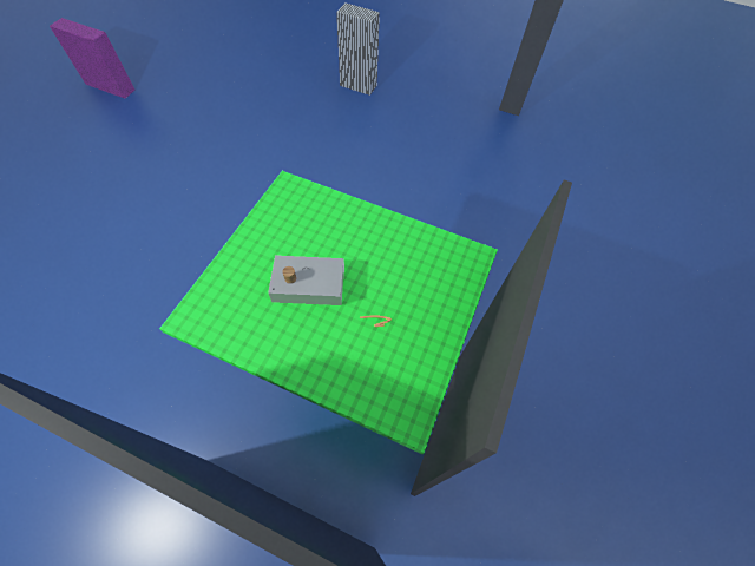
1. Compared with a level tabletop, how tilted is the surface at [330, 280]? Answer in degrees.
0°
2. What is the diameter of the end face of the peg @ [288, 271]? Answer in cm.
3.1 cm
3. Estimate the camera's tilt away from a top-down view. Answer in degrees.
30°
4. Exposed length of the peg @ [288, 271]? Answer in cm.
3.8 cm
